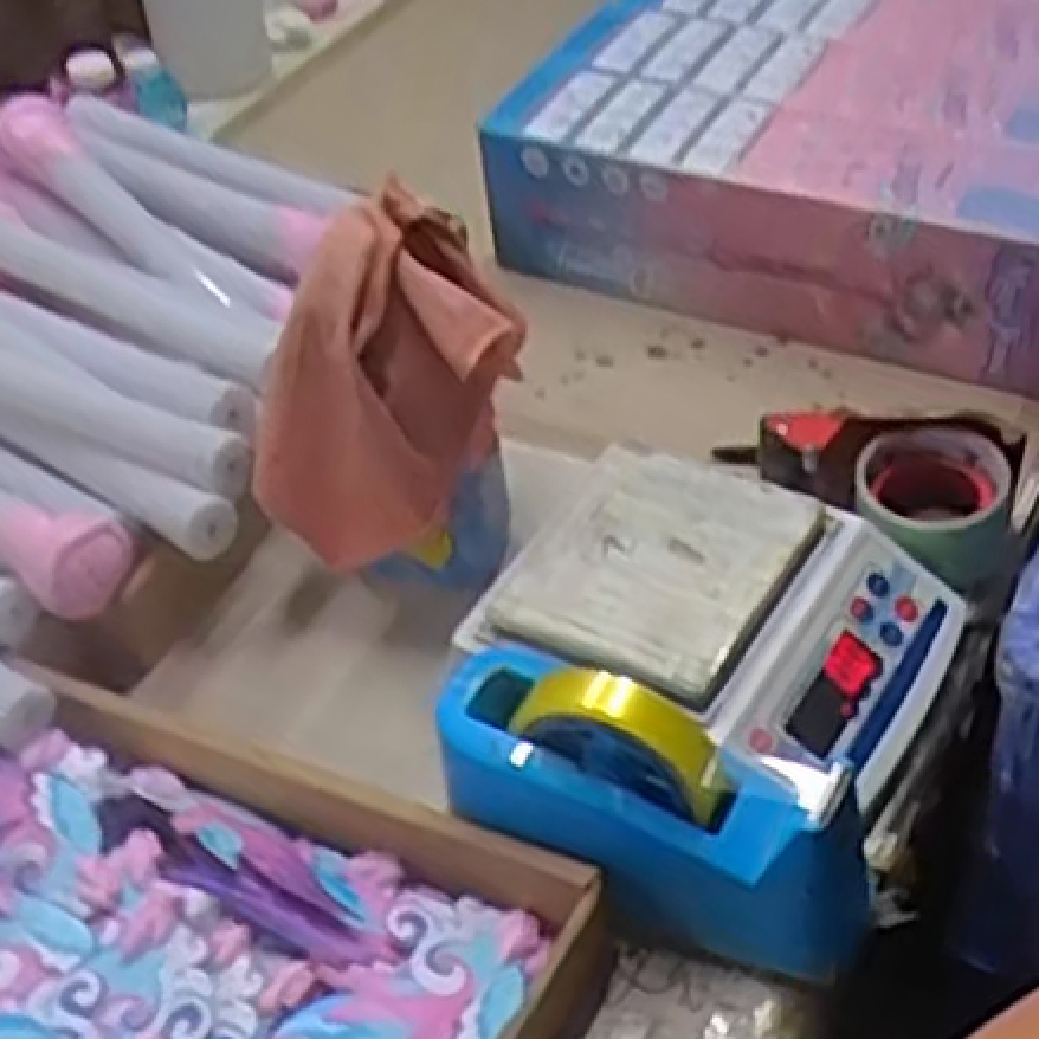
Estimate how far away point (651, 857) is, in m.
0.636
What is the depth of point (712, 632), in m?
0.741
